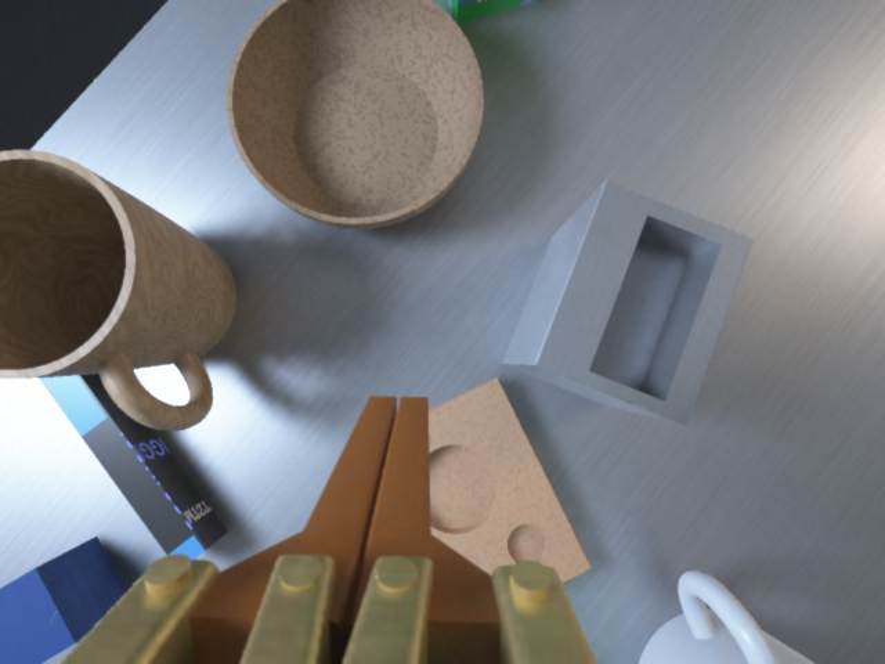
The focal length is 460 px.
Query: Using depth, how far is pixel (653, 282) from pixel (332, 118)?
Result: Roughly 18 cm
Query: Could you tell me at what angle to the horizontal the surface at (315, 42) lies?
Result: Roughly 53 degrees
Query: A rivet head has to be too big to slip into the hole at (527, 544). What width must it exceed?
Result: Roughly 2 cm
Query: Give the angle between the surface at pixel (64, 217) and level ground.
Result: Roughly 87 degrees
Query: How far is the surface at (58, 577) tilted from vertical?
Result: Roughly 0 degrees
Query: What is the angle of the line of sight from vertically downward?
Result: Roughly 4 degrees
